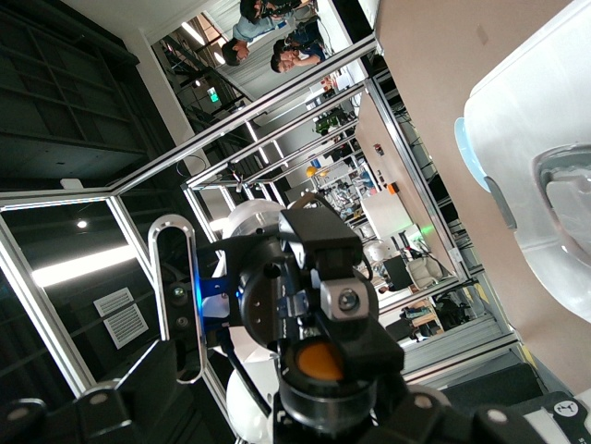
Q: If I'm looking through this camera, how far away is the point at (370, 371)?
A) 20.9 cm
B) 11.5 cm
A: B
Q: Compute the depth of the point at (156, 358) in camera coordinates.
A) 13.3 cm
B) 4.1 cm
C) 2.3 cm
D) 7.4 cm
A: A
Q: Along the viewing direction, how far away is the point at (486, 18)?
A) 53.8 cm
B) 31.4 cm
C) 92.3 cm
A: A
Q: What's the depth to the point at (157, 352)?
A) 13.7 cm
B) 50.7 cm
C) 97.5 cm
D) 26.3 cm
A: A
Q: Give the depth of the point at (536, 96) relative to the camera.
A) 23.4 cm
B) 10.8 cm
A: A
